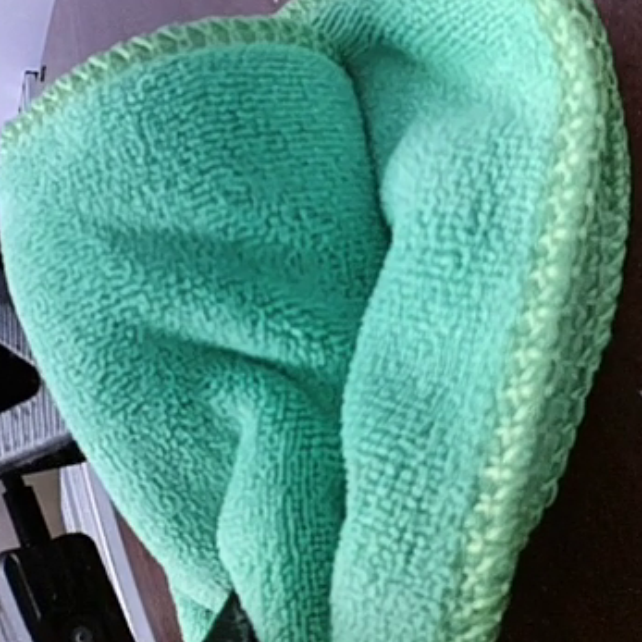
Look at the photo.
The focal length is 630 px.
how far from the green towel at <313, 237> are the gripper tips right now
Tell me briefly.
5.9 cm.
